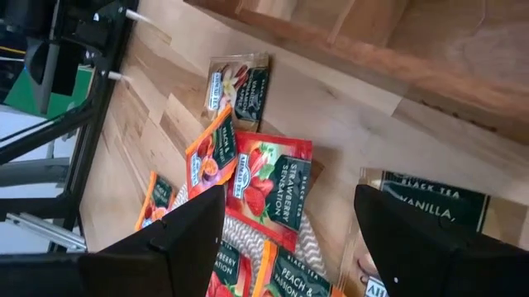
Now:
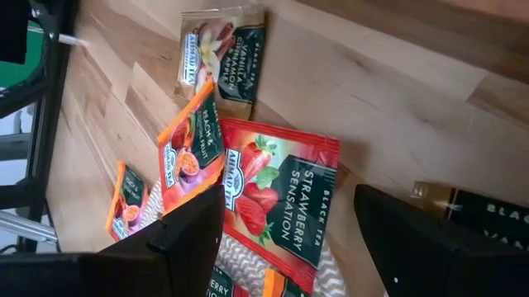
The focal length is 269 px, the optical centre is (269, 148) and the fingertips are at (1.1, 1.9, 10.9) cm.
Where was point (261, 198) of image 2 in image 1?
[262, 186]
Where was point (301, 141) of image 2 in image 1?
[289, 144]
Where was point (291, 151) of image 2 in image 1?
[283, 152]
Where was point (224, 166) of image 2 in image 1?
[236, 166]
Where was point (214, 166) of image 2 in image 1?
[229, 167]
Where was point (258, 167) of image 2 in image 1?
[260, 164]
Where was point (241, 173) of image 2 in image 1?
[249, 170]
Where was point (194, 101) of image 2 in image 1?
[216, 121]
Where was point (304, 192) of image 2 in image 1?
[290, 179]
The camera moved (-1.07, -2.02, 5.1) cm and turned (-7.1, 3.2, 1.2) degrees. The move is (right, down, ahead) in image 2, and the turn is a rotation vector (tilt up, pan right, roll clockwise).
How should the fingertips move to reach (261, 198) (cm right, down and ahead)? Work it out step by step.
Same point in image 1: (262, 186)
Lens distortion: small
Without the rotation = (262, 186) rotated by (7.1, -3.2, -1.2) degrees = (247, 153)
Parallax in y = 153 - 198 = -45 px
Pixels from centre = 153 - 148 = 5 px
Depth = (focal length × move down - pixels from centre × move ahead) / parallax = (269 × (-2.02) - 5 × 5.1) / (-45) = (-543.38 - 25.5) / (-45) = -568.88 / (-45) = 12.6 cm
Right of the camera = (x - centre x) × depth / focal length = (261 - 269) × 12.6 / 269 = -0.4 cm
Down from the camera = (y - centre y) × depth / focal length = (198 - 148) × 12.6 / 269 = 2.3 cm
From the fingertips = (right, down, depth) - fingertips = (-0.4, 2.3, 12.6) - (1.1, 1.9, 10.9) = (-1.5, 0.4, 1.7) cm
Would the fingertips close on that exact spot? maybe
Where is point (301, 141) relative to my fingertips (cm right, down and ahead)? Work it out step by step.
Same point in image 1: (289, 144)
Lens distortion: small
Without the rotation = (289, 144) rotated by (7.1, -3.2, -1.2) degrees = (274, 110)
Parallax in y = 110 - 141 = -31 px
Pixels from centre = 110 - 148 = -38 px
Depth = (focal length × move down - pixels from centre × move ahead) / parallax = (269 × (-2.02) - (-38) × 5.1) / (-31) = (-543.38 - (-193.8)) / (-31) = -349.58 / (-31) = 11.3 cm
Right of the camera = (x - centre x) × depth / focal length = (301 - 269) × 11.3 / 269 = 1.3 cm
Down from the camera = (y - centre y) × depth / focal length = (141 - 148) × 11.3 / 269 = -0.3 cm
From the fingertips = (right, down, depth) - fingertips = (1.3, -0.3, 11.3) - (1.1, 1.9, 10.9) = (0.2, -2.2, 0.4) cm
Would the fingertips close on that exact spot? no
